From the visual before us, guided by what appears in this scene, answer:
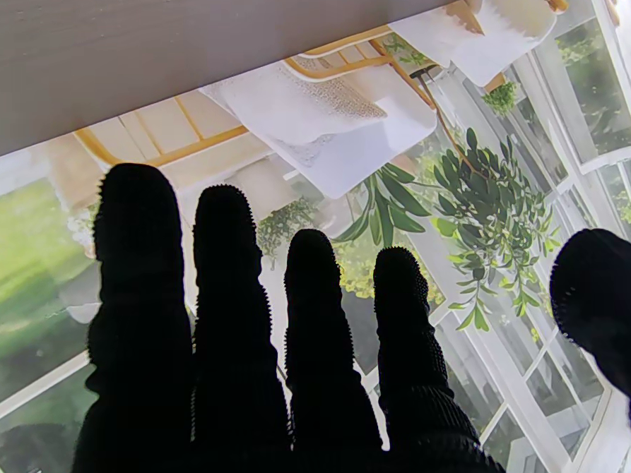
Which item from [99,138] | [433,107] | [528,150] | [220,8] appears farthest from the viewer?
[528,150]

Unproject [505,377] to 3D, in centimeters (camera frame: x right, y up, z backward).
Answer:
(29.1, -21.6, -60.3)

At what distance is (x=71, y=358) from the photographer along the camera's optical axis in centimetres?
37.4

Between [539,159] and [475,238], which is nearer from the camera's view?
[475,238]

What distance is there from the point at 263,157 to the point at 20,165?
0.870 feet

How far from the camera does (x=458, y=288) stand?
1.964 feet

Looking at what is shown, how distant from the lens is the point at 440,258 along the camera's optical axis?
60.0cm

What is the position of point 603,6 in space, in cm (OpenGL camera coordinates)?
(67.8, 54.4, -89.9)

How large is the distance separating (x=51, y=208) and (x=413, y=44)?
67.0 centimetres

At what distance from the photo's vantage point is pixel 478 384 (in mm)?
579

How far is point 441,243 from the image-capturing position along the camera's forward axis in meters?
0.609

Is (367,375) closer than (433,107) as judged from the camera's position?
Yes

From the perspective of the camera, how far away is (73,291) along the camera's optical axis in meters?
0.382

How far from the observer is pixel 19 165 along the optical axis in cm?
38.1

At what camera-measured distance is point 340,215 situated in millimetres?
540

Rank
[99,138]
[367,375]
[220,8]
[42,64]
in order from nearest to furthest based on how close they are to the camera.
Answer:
[42,64] → [220,8] → [99,138] → [367,375]

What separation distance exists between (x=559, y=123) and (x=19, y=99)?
3.429 ft

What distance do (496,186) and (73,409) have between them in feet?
2.382

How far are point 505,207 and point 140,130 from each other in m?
0.623

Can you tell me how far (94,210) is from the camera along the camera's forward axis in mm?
405

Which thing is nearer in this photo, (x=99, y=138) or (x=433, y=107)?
(x=99, y=138)

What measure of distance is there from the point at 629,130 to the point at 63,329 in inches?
47.44

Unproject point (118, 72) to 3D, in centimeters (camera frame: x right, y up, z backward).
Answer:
(-17.0, 14.2, -32.4)
